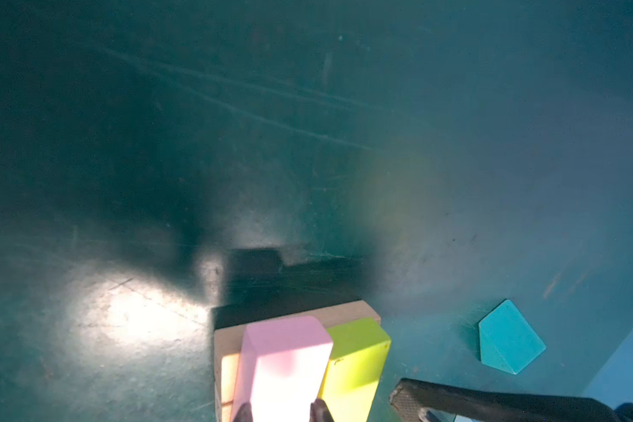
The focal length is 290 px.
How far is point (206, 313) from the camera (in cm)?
11.3
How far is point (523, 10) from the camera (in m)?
0.110
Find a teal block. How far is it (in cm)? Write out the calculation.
Location: (511, 344)
Edges: (481, 361), (528, 323)
Span in the image = √((528 − 481)² + (361 − 323)²) = 60 px
True span ≈ 4.4 cm
Depth = focal length × true span / span in the image = 290 × 4.4 / 60 = 21.3 cm
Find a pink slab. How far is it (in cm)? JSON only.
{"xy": [288, 346], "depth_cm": 9.9}
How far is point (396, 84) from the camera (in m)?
0.103
